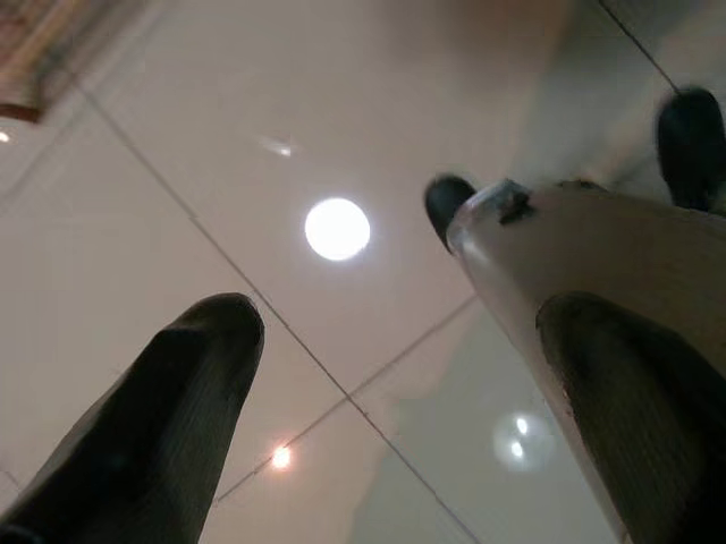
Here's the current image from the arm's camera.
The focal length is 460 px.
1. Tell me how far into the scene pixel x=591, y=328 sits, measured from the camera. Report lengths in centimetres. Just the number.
8.4
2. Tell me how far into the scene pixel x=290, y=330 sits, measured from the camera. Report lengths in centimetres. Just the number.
69.6
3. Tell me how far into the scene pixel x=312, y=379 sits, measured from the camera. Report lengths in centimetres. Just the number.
70.4
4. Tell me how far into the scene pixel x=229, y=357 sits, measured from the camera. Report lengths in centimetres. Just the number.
8.2
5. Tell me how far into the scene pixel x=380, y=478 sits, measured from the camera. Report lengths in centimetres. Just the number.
73.4
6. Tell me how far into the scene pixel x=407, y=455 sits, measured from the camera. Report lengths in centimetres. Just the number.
71.5
